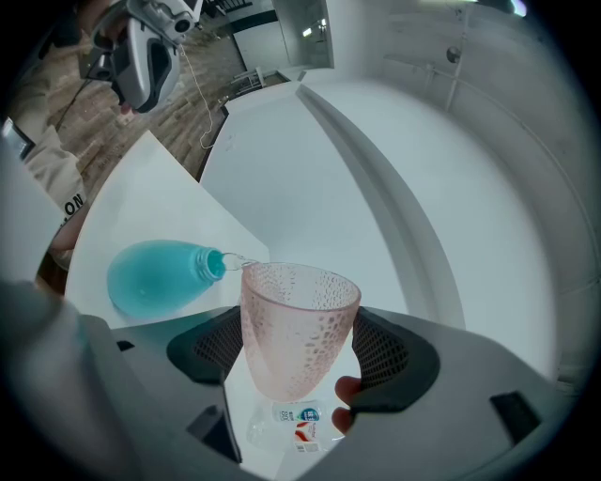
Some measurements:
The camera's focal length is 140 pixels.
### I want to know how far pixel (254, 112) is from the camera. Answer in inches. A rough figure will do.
about 68 in

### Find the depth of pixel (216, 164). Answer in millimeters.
about 1245 mm

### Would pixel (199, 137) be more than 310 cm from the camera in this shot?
no

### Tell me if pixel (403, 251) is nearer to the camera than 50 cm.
no

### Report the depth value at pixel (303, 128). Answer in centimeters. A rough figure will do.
about 120 cm

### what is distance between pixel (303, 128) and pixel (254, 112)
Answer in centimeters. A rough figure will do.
about 127 cm

